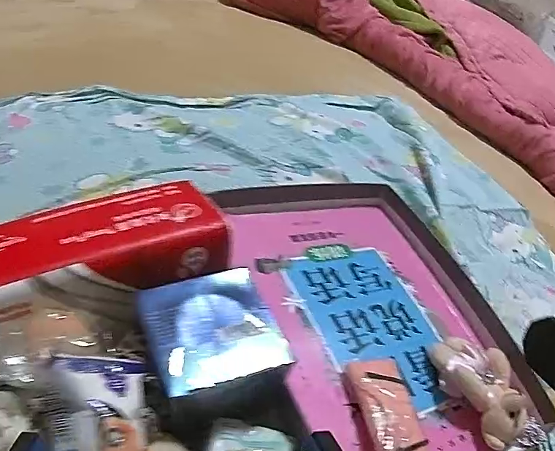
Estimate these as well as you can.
Operator: I'm trying to figure out if pixel (388, 304) or pixel (4, 234) is closer to the camera. Which?
Robot: pixel (4, 234)
Operator: Which one's nearer, pixel (238, 357) or pixel (19, 9)?
Robot: pixel (238, 357)
Operator: Pick the nearer of pixel (202, 322) and pixel (109, 3).
Robot: pixel (202, 322)
Operator: Give the depth of pixel (462, 430) relative to the camera. (in centimeters)
Robot: 30.7
Operator: Estimate how far pixel (238, 357) lies from pixel (4, 234) in the physical scene. (in centimeters)
Robot: 16.5
